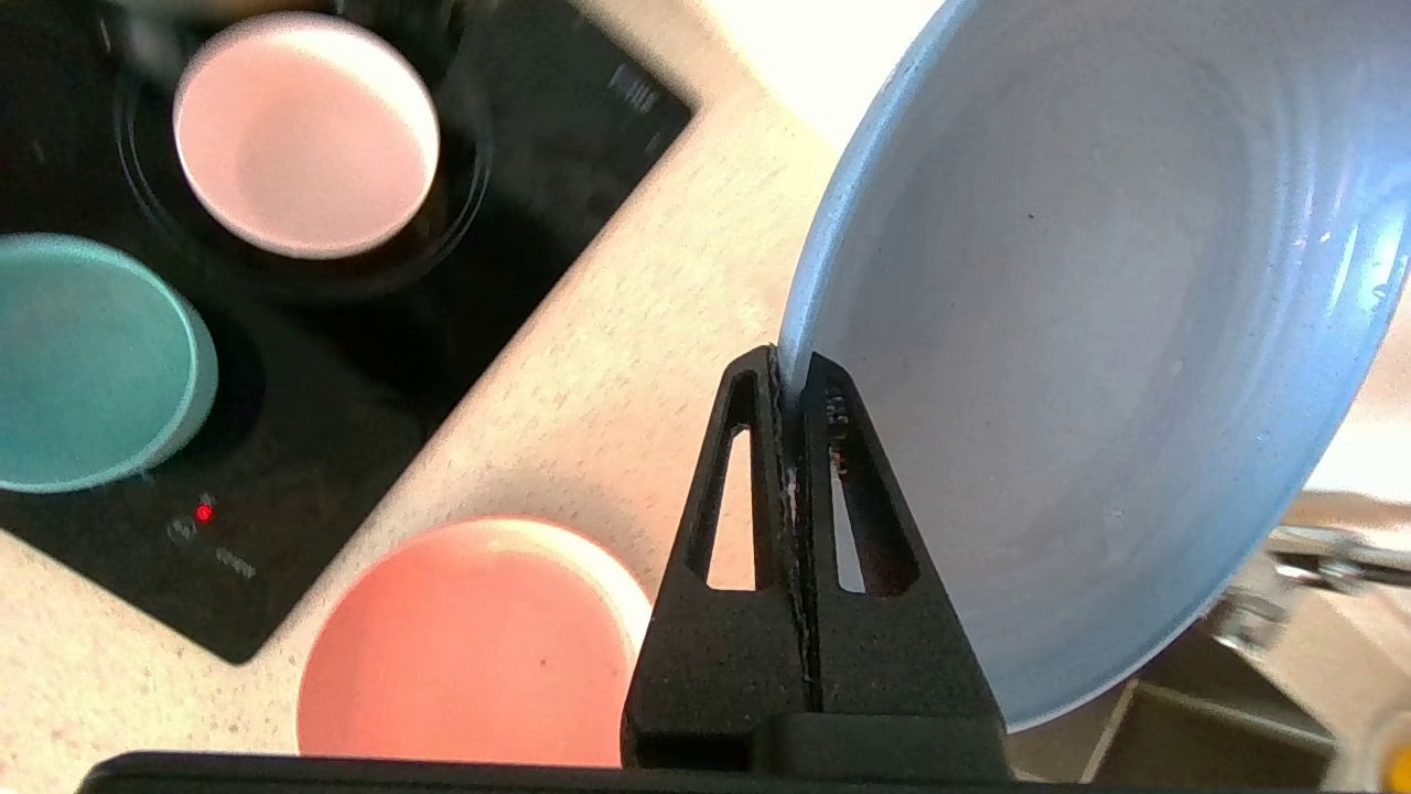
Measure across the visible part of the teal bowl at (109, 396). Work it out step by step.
Physical span ~ 12.1 cm
Edges: (109, 247), (109, 483)
Span in pixels = 483 - 247 = 236 px
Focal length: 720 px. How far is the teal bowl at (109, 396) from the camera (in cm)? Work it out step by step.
Depth = focal length * physical span / span in pixels = 720 * 12.1 / 236 = 36.9 cm
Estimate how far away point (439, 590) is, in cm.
41.6
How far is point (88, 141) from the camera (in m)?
0.40
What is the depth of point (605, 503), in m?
0.46
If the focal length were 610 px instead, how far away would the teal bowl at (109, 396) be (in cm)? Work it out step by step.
Depth = focal length * physical span / span in pixels = 610 * 12.1 / 236 = 31.3 cm
